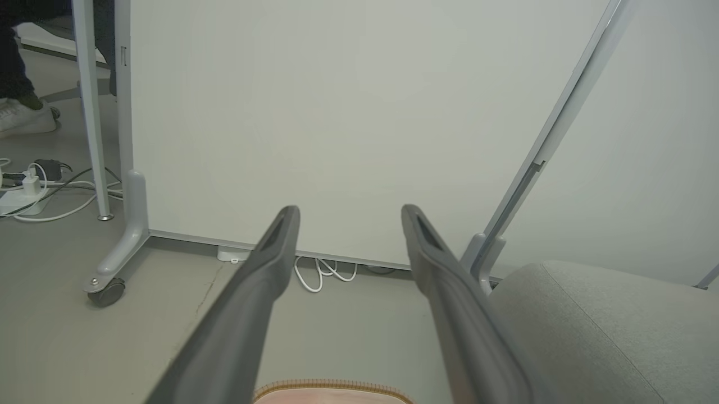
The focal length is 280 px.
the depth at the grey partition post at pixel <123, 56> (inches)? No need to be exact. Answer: 21 inches
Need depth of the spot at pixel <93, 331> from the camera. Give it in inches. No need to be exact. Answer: 21 inches
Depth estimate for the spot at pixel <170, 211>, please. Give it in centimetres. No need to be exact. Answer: 70 centimetres
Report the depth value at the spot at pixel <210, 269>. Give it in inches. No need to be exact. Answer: 30 inches
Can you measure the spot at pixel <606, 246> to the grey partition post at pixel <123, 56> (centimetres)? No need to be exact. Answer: 152 centimetres
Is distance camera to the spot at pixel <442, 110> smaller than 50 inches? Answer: yes
